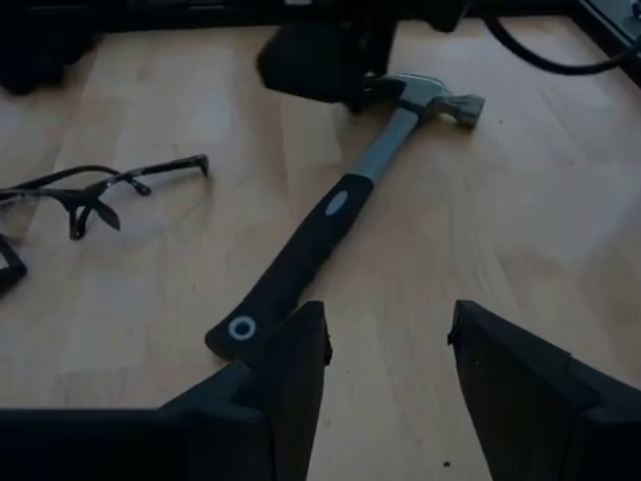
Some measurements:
Using a heat-style depth colormap where near is light and far is dark, would the hammer seen at (x=425, y=100) or the black grip seen at (x=267, y=305) be the lighter patch? Answer the black grip seen at (x=267, y=305) or the hammer seen at (x=425, y=100).
Answer: the black grip
Looking at this photo, which side of the hammer seen at (x=425, y=100) holds the black grip seen at (x=267, y=305), right or left?
Answer: left
Should the photographer's focus distance for the black grip seen at (x=267, y=305) be set nearer or farther compared with that for the hammer seen at (x=425, y=100)?
Answer: nearer
To bring the hammer seen at (x=425, y=100) toward the black grip seen at (x=267, y=305), should the gripper drag it rightward in the image?
Answer: no
